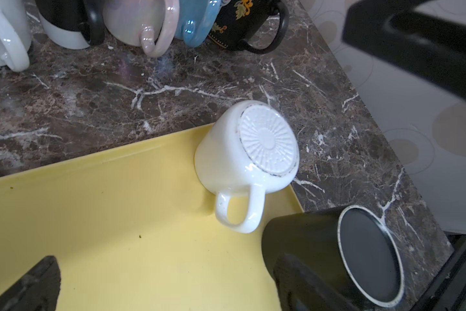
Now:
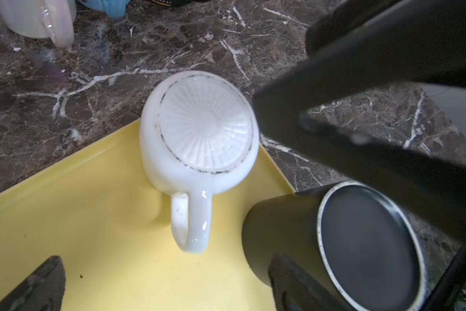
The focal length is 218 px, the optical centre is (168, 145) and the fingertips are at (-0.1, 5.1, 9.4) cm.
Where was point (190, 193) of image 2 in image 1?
[251, 186]
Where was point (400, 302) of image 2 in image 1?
[387, 294]
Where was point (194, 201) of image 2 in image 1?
[253, 191]
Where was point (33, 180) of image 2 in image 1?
[116, 151]
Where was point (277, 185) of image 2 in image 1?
[291, 207]
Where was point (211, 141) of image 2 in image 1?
[270, 152]
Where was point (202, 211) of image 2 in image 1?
[258, 201]
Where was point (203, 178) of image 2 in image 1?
[263, 176]
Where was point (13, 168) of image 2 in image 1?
[98, 138]
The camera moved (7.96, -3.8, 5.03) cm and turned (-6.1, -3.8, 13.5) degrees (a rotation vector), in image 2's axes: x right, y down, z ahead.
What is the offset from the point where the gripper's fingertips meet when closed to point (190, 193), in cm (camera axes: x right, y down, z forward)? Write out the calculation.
In image 1: (251, 186)
Lens distortion: small
Corrected for the turn = (251, 186) rotated by (6.1, 3.8, -13.5) degrees = (272, 141)
Disparity in x = 272 - 190 = 82 px
Pixels from centre = 272 - 168 = 104 px
Depth = (focal length × move right - pixels from centre × move ahead) / disparity = (218 × 7.96 - 104 × 5.03) / 82 = (1735.28 - 523.12) / 82 = 1212.16 / 82 = 14.8 cm
Right of the camera ≈ 1.6 cm
Down from the camera ≈ 3.0 cm
Offset = (right, down, depth) - fingertips = (1.6, 3.0, 14.8) - (-0.1, 5.1, 9.4) = (1.7, -2.1, 5.4) cm
Between the fingers? no
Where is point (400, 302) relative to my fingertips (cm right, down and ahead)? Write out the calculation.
In image 1: (387, 294)
Lens distortion: small
Corrected for the turn = (387, 294) rotated by (6.1, 3.8, -13.5) degrees = (432, 216)
Disparity in y = 216 - 302 = -86 px
Pixels from centre = 216 - 145 = 71 px
Depth = (focal length × move down - pixels from centre × move ahead) / disparity = (218 × (-3.8) - 71 × 5.03) / (-86) = (-828.4 - 357.13) / (-86) = -1185.53 / (-86) = 13.8 cm
Right of the camera ≈ 14.8 cm
Down from the camera ≈ 9.3 cm
Offset = (right, down, depth) - fingertips = (14.8, 9.3, 13.8) - (-0.1, 5.1, 9.4) = (14.9, 4.2, 4.4) cm
Between the fingers? no
